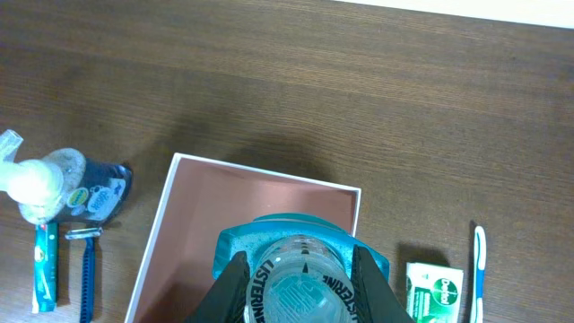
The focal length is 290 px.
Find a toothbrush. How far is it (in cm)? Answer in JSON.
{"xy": [479, 231], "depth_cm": 34.3}
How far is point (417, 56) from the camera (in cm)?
41.5
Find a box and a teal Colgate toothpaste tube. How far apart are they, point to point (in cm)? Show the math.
Box: pixel (433, 281), depth: about 31.6 cm
Teal Colgate toothpaste tube: pixel (45, 297), depth: about 35.4 cm
Gap across the image: about 45.8 cm
Depth gap = 35.4 - 31.6 = 3.8 cm
Straight-line distance = sqrt(gap across the image^2 + depth gap^2) = sqrt(45.8^2 + 3.8^2) = 46.0 cm
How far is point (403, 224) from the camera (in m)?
0.360
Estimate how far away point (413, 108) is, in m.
0.396
